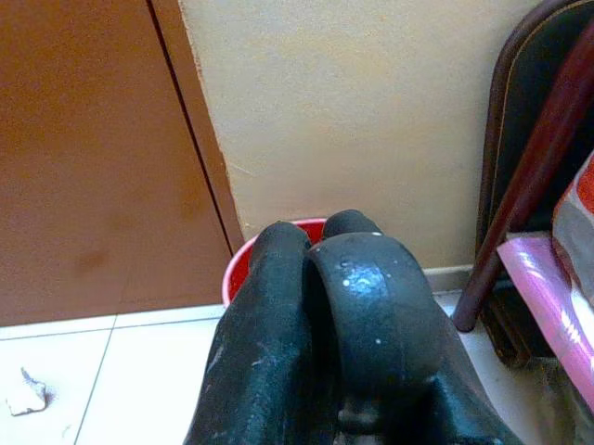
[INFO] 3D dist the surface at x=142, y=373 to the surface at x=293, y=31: 76.9 cm
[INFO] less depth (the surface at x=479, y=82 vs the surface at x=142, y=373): The surface at x=479, y=82
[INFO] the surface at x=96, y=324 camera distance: 93.2 cm
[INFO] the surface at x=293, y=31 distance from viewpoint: 50.1 cm
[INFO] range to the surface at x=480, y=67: 53.7 cm
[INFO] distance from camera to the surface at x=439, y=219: 74.8 cm
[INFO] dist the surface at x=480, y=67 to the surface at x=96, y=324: 98.3 cm
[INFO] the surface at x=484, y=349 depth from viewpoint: 79.4 cm
